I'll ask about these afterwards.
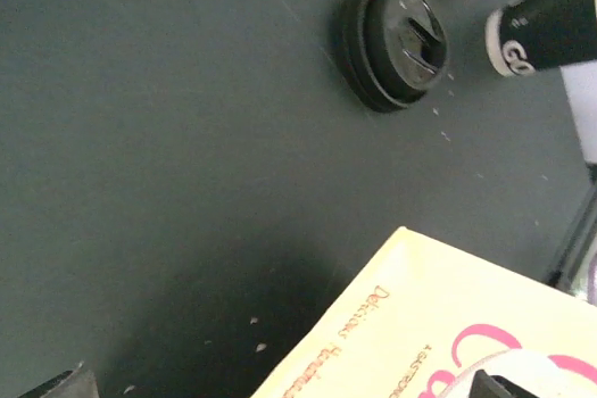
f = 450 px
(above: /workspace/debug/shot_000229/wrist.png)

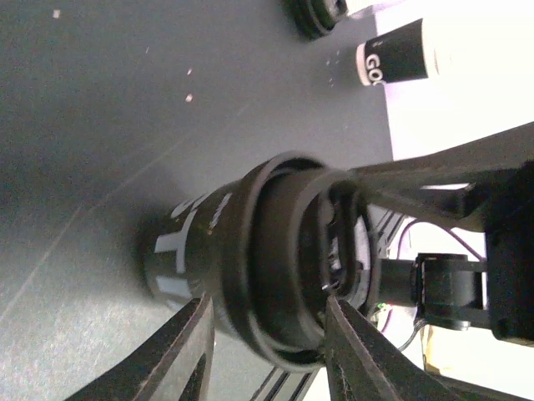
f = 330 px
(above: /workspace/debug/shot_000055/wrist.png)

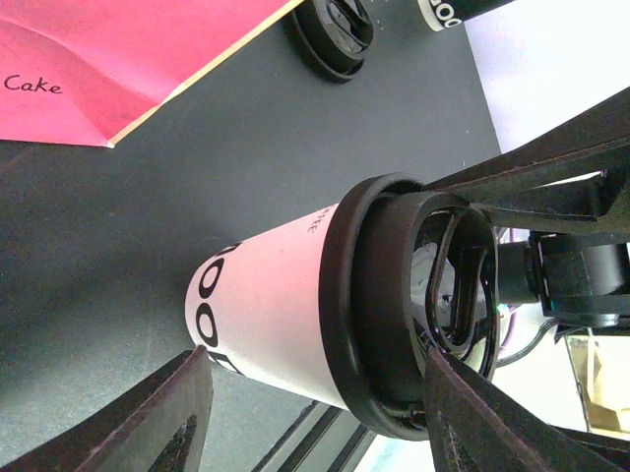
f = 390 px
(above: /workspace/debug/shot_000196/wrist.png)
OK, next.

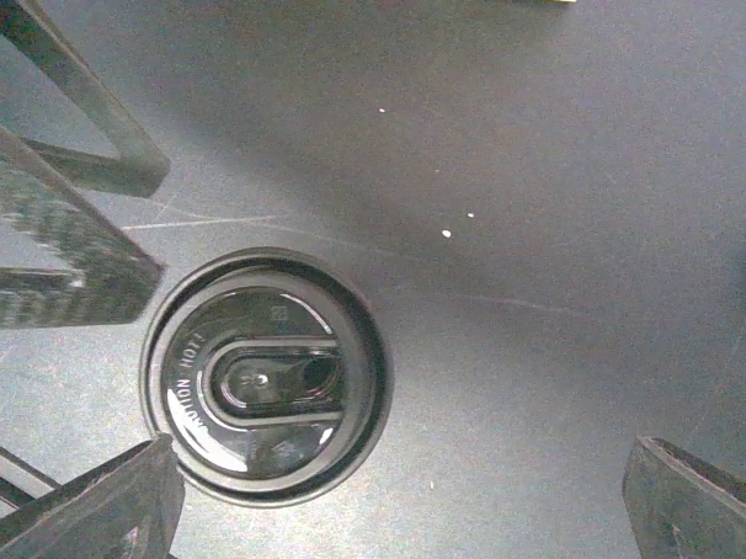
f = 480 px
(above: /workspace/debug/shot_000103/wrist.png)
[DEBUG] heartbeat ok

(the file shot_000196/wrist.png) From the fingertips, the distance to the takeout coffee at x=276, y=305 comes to 3.2 cm.
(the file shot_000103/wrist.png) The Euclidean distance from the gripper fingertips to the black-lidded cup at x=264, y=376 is 7.7 cm.
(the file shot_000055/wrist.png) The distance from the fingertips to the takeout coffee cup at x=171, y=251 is 6.8 cm.
